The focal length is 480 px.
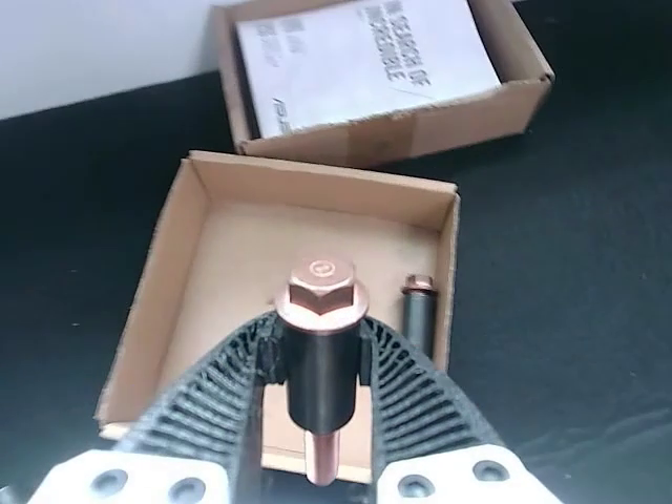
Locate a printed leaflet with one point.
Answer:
[362, 63]

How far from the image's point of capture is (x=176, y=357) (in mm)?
273

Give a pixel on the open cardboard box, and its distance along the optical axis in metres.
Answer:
(264, 247), 0.294 metres

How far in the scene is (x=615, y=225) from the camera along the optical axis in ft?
0.94

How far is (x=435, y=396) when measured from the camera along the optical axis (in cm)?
9.5

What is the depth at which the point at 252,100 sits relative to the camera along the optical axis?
11.66 inches

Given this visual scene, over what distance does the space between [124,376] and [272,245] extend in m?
0.11

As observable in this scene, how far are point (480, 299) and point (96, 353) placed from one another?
0.23m

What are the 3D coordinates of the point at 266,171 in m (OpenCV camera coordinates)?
(-0.038, -0.042, 0.277)

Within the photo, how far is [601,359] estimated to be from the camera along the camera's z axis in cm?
25.8

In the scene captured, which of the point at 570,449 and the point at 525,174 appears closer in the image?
the point at 570,449

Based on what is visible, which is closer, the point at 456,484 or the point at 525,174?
the point at 456,484

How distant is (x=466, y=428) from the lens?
0.286 feet

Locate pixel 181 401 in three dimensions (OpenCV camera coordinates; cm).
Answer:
(-2.9, 3.0, 9.3)

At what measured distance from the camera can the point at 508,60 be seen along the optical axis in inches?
11.67

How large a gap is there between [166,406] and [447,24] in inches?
11.32

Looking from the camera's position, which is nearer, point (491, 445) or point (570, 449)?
point (491, 445)

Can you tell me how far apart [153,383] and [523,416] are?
200 millimetres

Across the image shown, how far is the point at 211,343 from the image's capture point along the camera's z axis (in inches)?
10.82
